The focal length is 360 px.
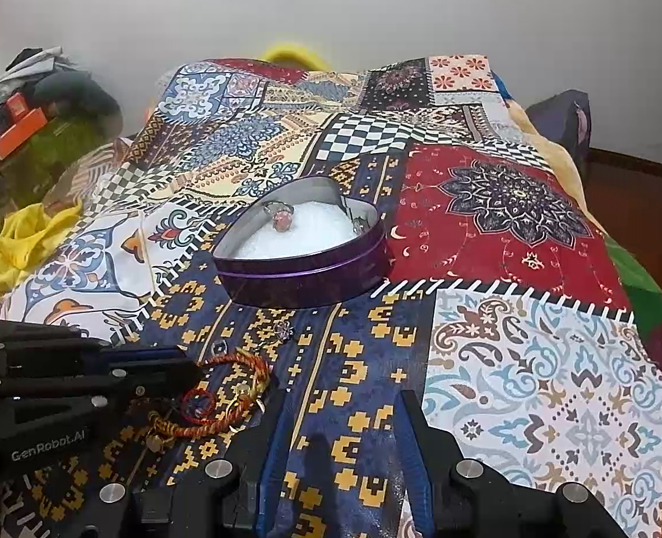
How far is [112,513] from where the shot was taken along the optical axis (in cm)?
5.1

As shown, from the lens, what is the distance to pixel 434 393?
13.8 centimetres

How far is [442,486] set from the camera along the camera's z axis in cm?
6.7

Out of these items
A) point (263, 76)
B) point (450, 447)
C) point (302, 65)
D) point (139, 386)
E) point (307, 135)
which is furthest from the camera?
point (302, 65)

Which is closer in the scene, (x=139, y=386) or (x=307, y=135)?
(x=139, y=386)

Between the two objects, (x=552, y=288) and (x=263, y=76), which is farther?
(x=263, y=76)

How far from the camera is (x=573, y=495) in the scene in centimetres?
5.5

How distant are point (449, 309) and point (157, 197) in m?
0.316

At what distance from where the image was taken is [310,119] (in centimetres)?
39.7

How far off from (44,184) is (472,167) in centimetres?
175.1

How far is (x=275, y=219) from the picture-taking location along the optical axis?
24.1 centimetres

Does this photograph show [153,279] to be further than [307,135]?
No

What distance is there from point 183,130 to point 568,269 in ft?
2.065

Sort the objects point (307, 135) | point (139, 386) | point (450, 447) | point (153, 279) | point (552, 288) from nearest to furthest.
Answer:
point (450, 447) < point (139, 386) < point (552, 288) < point (153, 279) < point (307, 135)

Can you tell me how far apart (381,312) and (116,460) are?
0.526 ft

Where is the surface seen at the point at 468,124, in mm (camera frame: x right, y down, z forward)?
(219, -239, 517)

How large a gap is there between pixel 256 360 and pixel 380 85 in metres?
0.681

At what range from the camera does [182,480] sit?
0.217 ft

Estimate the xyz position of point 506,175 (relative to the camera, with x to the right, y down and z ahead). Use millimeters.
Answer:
(143, -80, 264)

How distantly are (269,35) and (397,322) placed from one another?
1.470m

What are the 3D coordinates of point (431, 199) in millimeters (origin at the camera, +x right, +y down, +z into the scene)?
(73, -52, 253)

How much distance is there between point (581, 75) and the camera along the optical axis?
1088 mm

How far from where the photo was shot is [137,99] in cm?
143.4
